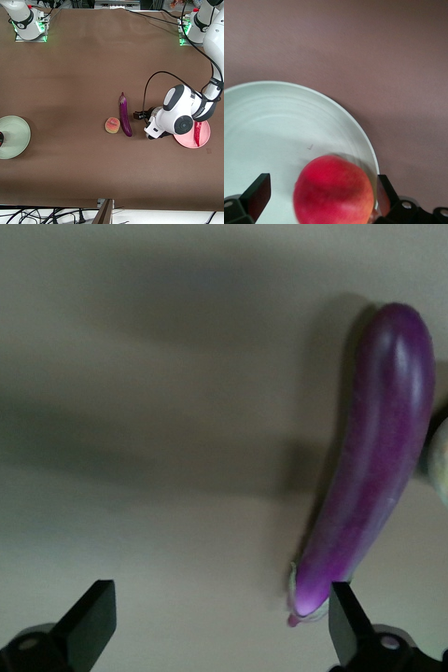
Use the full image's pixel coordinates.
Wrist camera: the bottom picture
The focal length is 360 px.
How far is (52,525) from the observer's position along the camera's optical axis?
228mm

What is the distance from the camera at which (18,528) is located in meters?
0.227

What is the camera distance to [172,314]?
166mm

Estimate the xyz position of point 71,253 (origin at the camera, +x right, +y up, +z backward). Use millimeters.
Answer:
(-62, 79, -150)

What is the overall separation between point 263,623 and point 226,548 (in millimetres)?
107

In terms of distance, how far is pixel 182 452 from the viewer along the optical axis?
0.680 ft

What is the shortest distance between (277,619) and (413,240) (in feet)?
0.959

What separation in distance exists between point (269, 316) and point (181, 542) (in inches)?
6.15

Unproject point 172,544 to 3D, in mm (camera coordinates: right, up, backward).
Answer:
(-35, -66, -247)

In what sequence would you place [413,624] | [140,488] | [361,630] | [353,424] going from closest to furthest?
1. [361,630]
2. [353,424]
3. [140,488]
4. [413,624]

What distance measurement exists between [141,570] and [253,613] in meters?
0.109

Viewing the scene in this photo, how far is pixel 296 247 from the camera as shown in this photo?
15.5cm

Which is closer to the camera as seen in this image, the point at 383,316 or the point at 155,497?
the point at 383,316

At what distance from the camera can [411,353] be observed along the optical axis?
0.155 metres

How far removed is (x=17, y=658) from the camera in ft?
0.328

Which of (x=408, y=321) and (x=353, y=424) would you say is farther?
(x=353, y=424)

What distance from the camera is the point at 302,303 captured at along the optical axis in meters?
0.168

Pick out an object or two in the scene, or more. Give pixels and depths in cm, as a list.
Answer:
- eggplant (374, 456): 18.4 cm
